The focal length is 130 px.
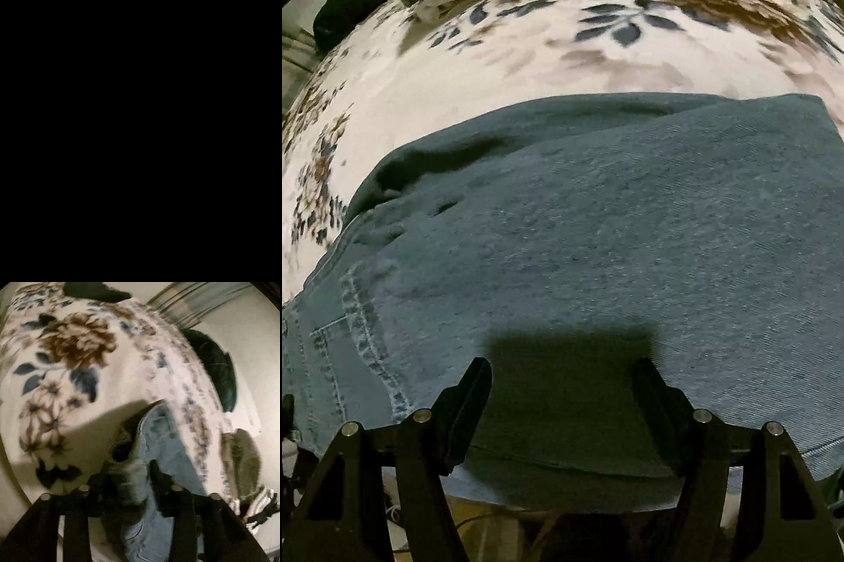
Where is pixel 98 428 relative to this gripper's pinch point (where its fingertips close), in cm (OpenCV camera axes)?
(-4.7, -3.3, 4.8)

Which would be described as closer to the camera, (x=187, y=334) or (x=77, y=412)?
(x=77, y=412)

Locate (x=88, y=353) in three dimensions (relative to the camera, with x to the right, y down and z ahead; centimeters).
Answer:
(-8.9, -12.5, 20.0)

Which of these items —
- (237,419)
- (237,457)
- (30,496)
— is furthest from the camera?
(237,419)

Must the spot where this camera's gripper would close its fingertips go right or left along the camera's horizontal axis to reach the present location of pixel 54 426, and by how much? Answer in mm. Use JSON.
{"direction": "left", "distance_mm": 94}

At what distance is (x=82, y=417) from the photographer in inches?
6.57

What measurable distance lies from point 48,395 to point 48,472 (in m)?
0.099

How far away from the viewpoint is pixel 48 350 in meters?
0.152

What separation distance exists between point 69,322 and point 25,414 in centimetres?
21.2

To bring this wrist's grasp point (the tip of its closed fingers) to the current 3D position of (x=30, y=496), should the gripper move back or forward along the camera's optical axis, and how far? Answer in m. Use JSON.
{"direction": "back", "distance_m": 0.038}

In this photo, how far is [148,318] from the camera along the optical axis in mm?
443

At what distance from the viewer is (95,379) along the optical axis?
198mm

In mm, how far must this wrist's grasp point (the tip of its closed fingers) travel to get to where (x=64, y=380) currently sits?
147

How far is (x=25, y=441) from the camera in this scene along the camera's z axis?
0.107 metres

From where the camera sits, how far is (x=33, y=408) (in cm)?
12.3

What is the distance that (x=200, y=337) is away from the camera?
1.056 meters

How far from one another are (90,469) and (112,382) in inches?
5.69

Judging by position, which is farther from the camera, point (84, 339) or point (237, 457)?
point (237, 457)

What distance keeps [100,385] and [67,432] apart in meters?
0.092

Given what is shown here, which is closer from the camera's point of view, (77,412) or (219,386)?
(77,412)

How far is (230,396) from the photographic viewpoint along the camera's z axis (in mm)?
1107

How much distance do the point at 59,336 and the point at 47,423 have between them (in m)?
0.169

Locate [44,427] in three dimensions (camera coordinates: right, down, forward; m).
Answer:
(-0.114, 0.005, 0.128)

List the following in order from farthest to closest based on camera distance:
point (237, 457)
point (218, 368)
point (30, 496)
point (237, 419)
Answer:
point (237, 419), point (218, 368), point (237, 457), point (30, 496)

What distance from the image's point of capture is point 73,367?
177 mm

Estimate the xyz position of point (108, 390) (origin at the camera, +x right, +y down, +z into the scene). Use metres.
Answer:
(-0.050, -0.051, 0.206)

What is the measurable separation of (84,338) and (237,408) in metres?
1.872
